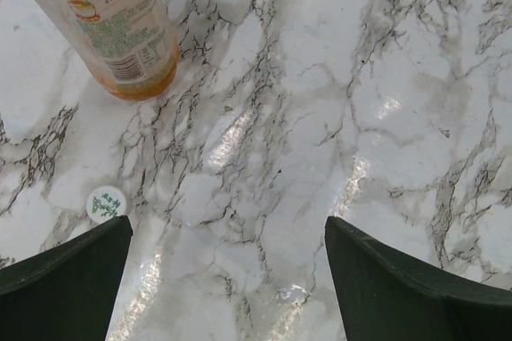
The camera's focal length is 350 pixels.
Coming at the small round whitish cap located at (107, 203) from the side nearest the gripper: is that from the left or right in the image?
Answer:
right
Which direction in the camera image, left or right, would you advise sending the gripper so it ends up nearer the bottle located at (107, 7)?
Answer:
left
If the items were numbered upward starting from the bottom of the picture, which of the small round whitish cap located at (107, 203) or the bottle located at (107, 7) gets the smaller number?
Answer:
the small round whitish cap
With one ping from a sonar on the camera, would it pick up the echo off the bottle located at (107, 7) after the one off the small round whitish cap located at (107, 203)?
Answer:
no
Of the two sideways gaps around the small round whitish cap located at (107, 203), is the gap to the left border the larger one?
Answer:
no
